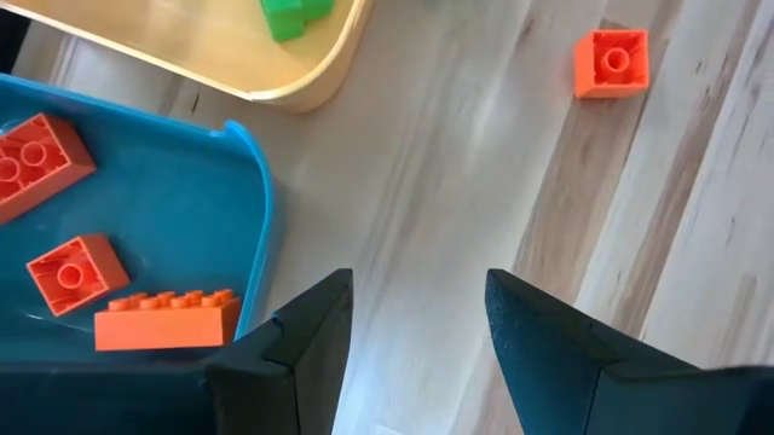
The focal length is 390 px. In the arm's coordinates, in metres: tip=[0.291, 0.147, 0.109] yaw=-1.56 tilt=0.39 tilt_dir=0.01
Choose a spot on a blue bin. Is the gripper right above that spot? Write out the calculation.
Blue bin: at (175, 197)
Where the gripper would land: (408, 261)
Gap right in the image: about -0.137 m
Gap up in the image: about 0.037 m
Image right, in the arm's axes = (cos(yaw), sin(yaw)) = (cos(-1.56), sin(-1.56)) = (0.011, -1.000)
Image up, in the arm's axes = (-sin(yaw), cos(yaw)) = (1.000, 0.011)
Move = gap right * image right + gap up * image up = -0.137 * (0.011, -1.000) + 0.037 * (1.000, 0.011) = (0.035, 0.137) m
Goal = tip + move = (0.291, 0.147) + (0.035, 0.137) = (0.326, 0.284) m
Length of the move = sqrt(0.035^2 + 0.137^2) = 0.141 m
Lined up (within 0.02 m)? 0.141 >= 0.02, so no
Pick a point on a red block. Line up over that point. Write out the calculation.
Red block: at (79, 272)
Where the gripper would land: (408, 261)
Gap right in the image: about -0.182 m
Gap up in the image: about -0.005 m
Image right, in the arm's axes = (cos(yaw), sin(yaw)) = (cos(-1.56), sin(-1.56)) = (0.011, -1.000)
Image up, in the arm's axes = (-sin(yaw), cos(yaw)) = (1.000, 0.011)
Move = gap right * image right + gap up * image up = -0.182 * (0.011, -1.000) + (-0.005) * (1.000, 0.011) = (-0.007, 0.182) m
Goal = tip + move = (0.291, 0.147) + (-0.007, 0.182) = (0.284, 0.329) m
Length of the move = sqrt((-0.007)^2 + 0.182^2) = 0.182 m
Lined up to begin with (within 0.02 m)? 0.182 >= 0.02, so no
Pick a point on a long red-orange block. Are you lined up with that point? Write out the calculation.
Long red-orange block: at (165, 320)
Where the gripper would land: (408, 261)
Gap right in the image: about -0.124 m
Gap up in the image: about -0.028 m
Image right, in the arm's axes = (cos(yaw), sin(yaw)) = (cos(-1.56), sin(-1.56)) = (0.011, -1.000)
Image up, in the arm's axes = (-sin(yaw), cos(yaw)) = (1.000, 0.011)
Move = gap right * image right + gap up * image up = -0.124 * (0.011, -1.000) + (-0.028) * (1.000, 0.011) = (-0.029, 0.124) m
Goal = tip + move = (0.291, 0.147) + (-0.029, 0.124) = (0.262, 0.271) m
Length of the move = sqrt((-0.029)^2 + 0.124^2) = 0.127 m
Lined up (within 0.02 m)? 0.127 >= 0.02, so no
